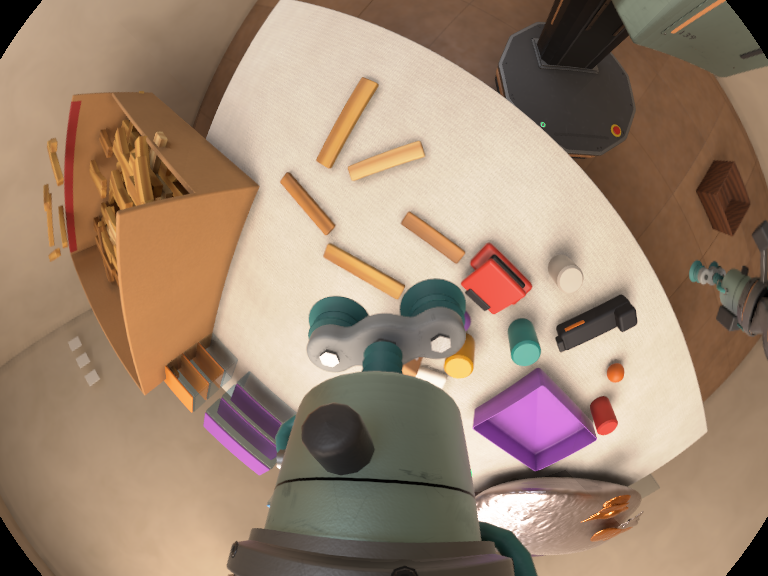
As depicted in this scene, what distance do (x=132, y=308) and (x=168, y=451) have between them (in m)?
1.753

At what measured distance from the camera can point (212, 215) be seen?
1.708 feet

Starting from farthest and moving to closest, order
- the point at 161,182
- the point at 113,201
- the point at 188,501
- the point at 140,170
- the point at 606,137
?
the point at 188,501
the point at 113,201
the point at 606,137
the point at 161,182
the point at 140,170

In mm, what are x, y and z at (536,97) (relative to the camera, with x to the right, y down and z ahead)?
(530, -662, 665)

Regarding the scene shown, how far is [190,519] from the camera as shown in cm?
101.2

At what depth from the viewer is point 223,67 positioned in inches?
46.39

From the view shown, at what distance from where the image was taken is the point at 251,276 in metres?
0.731

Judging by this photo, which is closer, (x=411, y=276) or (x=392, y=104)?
(x=392, y=104)

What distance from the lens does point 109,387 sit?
1207mm

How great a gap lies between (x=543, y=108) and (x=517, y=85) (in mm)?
121

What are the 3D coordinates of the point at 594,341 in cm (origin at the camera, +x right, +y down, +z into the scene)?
(48.7, 12.4, 48.2)

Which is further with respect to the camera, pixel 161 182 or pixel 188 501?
pixel 188 501

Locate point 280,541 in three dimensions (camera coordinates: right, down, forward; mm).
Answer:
(-17, 43, 29)

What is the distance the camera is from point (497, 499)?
0.643 m

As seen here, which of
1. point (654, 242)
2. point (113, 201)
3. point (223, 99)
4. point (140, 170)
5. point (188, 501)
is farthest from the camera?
point (188, 501)

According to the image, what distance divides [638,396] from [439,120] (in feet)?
2.890

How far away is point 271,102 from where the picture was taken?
0.510 metres

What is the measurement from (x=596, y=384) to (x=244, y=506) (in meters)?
2.258

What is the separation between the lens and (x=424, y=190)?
496 millimetres

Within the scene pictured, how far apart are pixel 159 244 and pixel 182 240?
0.216ft

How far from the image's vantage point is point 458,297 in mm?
124

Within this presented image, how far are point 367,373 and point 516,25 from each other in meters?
1.507

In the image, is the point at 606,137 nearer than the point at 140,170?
No
